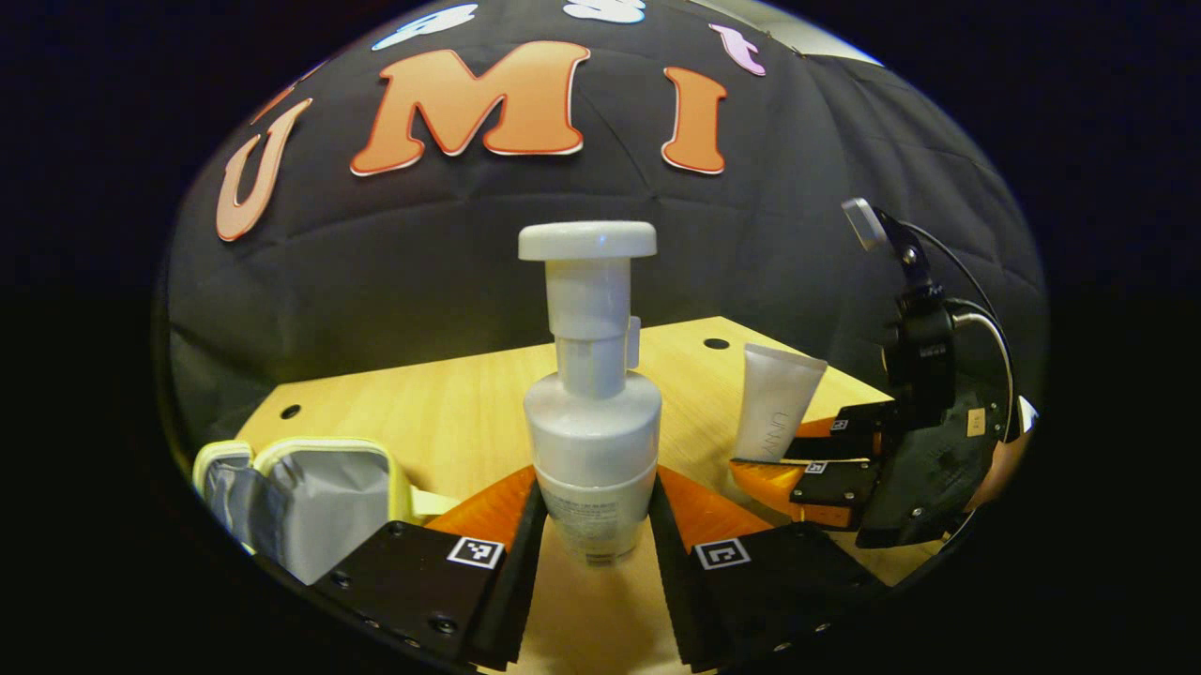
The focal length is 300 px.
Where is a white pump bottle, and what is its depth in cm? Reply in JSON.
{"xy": [589, 412], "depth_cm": 8.9}
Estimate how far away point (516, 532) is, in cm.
7.9
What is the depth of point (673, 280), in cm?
64.1
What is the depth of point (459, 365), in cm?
53.4
